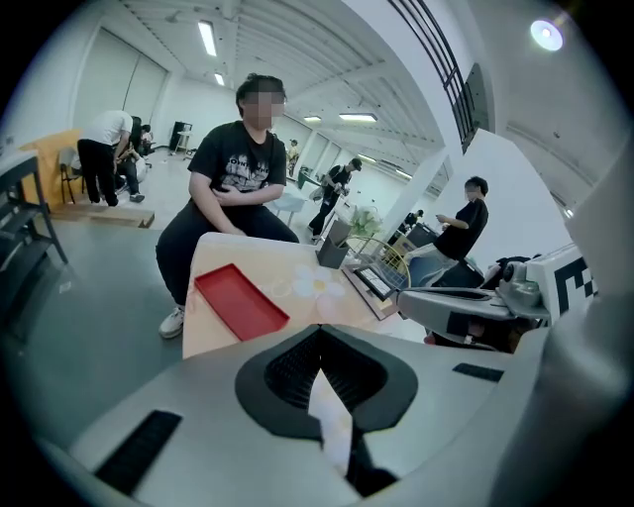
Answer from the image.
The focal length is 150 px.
Q: How far away from the viewer does the spot at (232, 248) sit?
Options: 0.618 metres | 0.957 metres | 1.483 metres | 0.399 metres
A: 0.399 metres
Q: Can you see whether the red tray at (239, 301) or the spot at (268, 272) is farther from the camera?
Options: the red tray at (239, 301) | the spot at (268, 272)
A: the spot at (268, 272)
Q: How much distance separates the camera from the spot at (247, 333)?
Options: 0.352 metres | 0.738 metres | 0.510 metres | 0.243 metres
A: 0.243 metres
Q: When you look at this picture and think about how far things are from the camera, which would you say is nearer, the spot at (340, 251) or the spot at (282, 152)?
Options: the spot at (282, 152) | the spot at (340, 251)
A: the spot at (340, 251)
Q: Check if the spot at (202, 239) is closer to camera than the spot at (195, 301).
Options: No | Yes
A: No
Q: Measure how far the red tray at (239, 301) and the spot at (195, 301) are from each other.
Options: 0.194 metres | 0.088 metres | 0.131 metres | 0.287 metres
A: 0.088 metres
